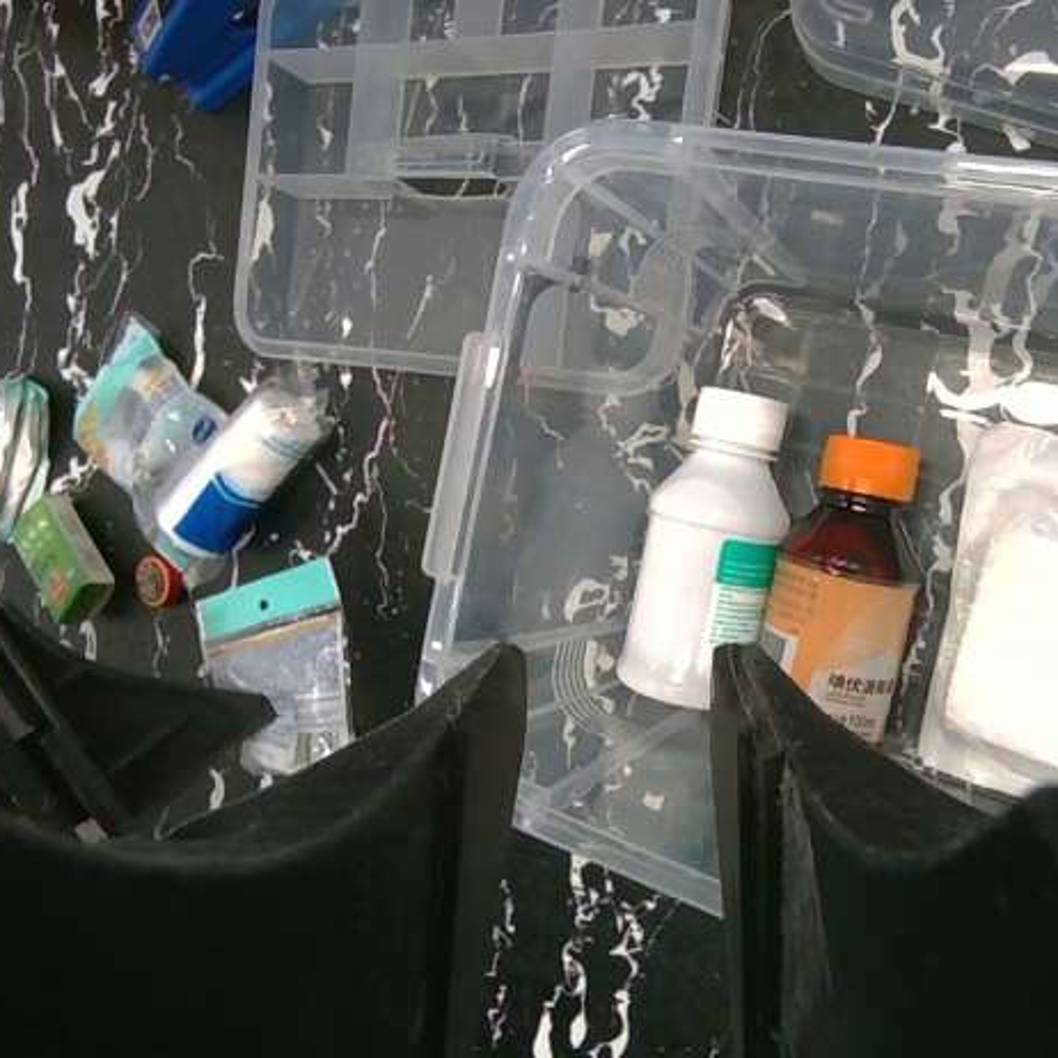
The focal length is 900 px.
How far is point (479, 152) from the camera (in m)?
0.349
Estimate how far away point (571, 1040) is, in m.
0.358
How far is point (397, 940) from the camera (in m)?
0.072
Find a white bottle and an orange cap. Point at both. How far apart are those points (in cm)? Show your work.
White bottle: pixel (717, 516), depth: about 27.6 cm
Orange cap: pixel (864, 468), depth: about 26.4 cm
Gap in the image plane: about 4.4 cm
Depth gap = 27.6 - 26.4 = 1.2 cm
Straight-line distance = sqrt(gap in the image plane^2 + depth gap^2) = sqrt(4.4^2 + 1.2^2) = 4.6 cm
